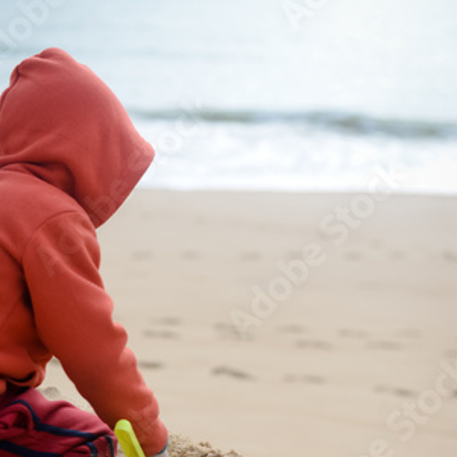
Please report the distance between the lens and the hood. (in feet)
4.8 feet
